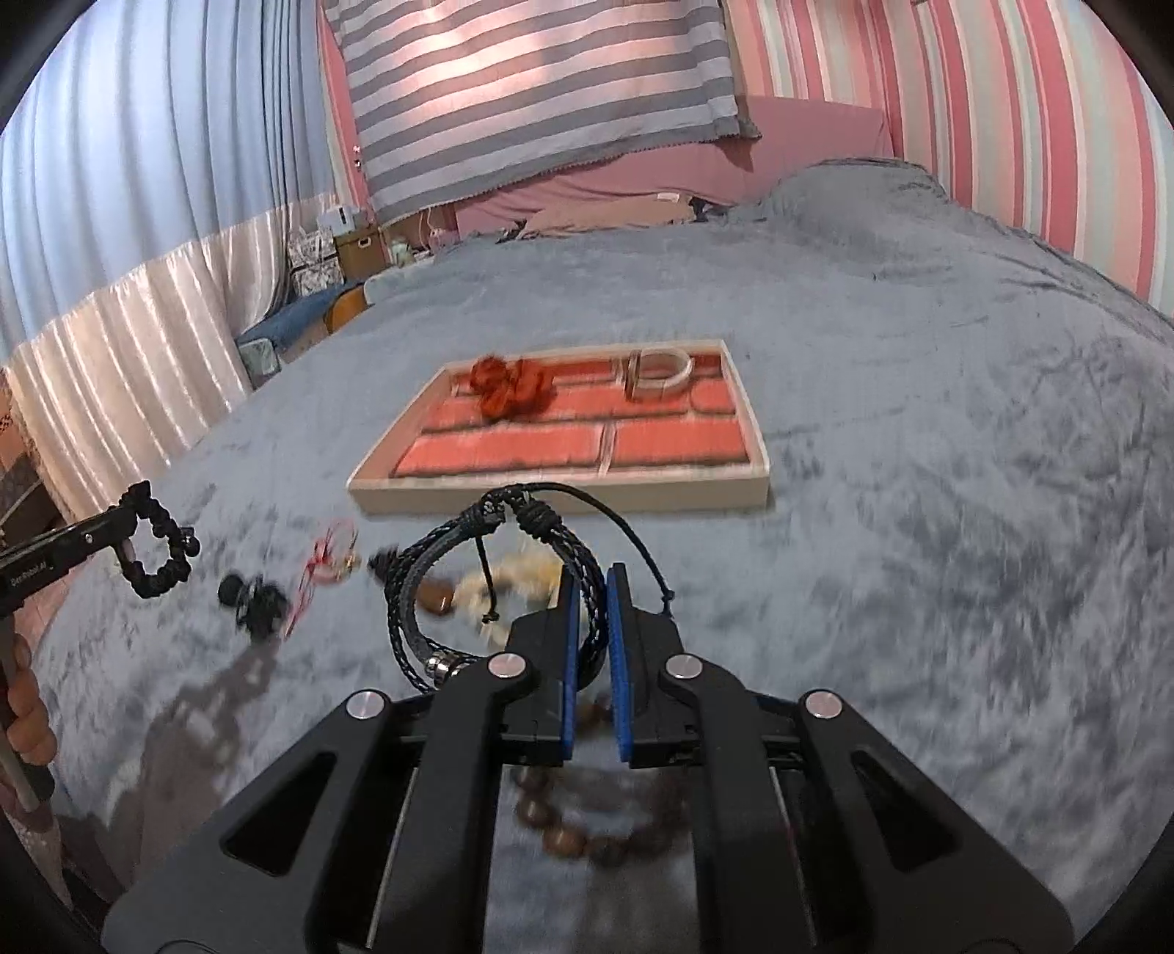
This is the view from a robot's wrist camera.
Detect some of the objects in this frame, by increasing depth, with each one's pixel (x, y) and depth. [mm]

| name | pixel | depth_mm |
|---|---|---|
| brown wooden bead bracelet | [534, 810] | 160 |
| shallow wooden tray | [742, 485] | 293 |
| red string bracelet | [322, 566] | 318 |
| red scrunchie | [506, 391] | 460 |
| brown cardboard box | [362, 253] | 1952 |

